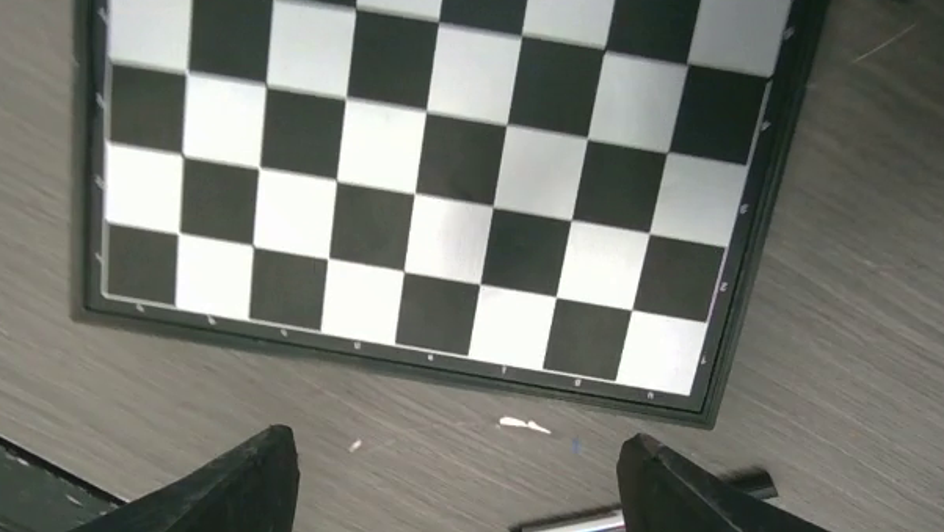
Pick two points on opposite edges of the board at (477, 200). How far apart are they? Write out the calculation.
Physical size: about 32.0 cm
Endpoints: (87, 200), (772, 200)
Size in the image = 772 - 87 = 685 px
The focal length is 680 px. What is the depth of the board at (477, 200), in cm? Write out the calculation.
Distance = focal length * physical size / size in the image = 680 * 32.0 / 685 = 31.8 cm
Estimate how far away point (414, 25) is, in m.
0.286
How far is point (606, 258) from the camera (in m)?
0.315
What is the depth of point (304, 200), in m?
0.310
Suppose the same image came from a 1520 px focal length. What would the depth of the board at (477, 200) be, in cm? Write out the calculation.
Distance = focal length * physical size / size in the image = 1520 * 32.0 / 685 = 71.0 cm
